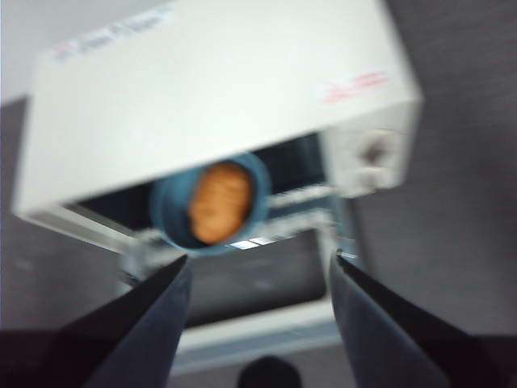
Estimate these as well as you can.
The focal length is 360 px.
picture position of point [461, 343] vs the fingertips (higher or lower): lower
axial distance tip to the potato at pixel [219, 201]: 22 centimeters
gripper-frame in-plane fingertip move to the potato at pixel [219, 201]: 4 centimeters to the left; 7 centimeters down
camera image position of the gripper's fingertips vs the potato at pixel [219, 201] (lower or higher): lower
